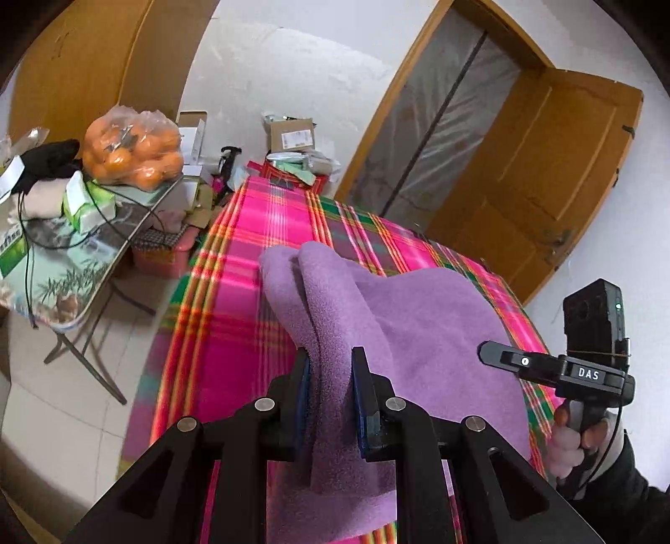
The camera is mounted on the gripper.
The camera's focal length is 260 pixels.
Is pixel (x=413, y=220) further away from the camera than pixel (x=465, y=440)? True or false?
true
Looking at this photo, what's the depth of pixel (x=178, y=379), in cm? A rough figure will do.
16
So how far is pixel (x=313, y=359) from pixel (x=205, y=167), in cm? A rough figure will do.
125
Find the depth of pixel (x=313, y=359). Report lengths in cm. A rough figure will do.
12
Give the depth of pixel (x=175, y=368) relative to the camera. Report lengths in cm. A rough figure will do.
16
What's the z-distance of pixel (x=443, y=223) from the camera, in cm? A rough figure will do.
168
Distance of pixel (x=205, y=167) from camera < 300cm? True or false?
true
Length of the straight line joining pixel (x=443, y=223) and pixel (x=413, y=220), in cm? A rough figure will do.
24
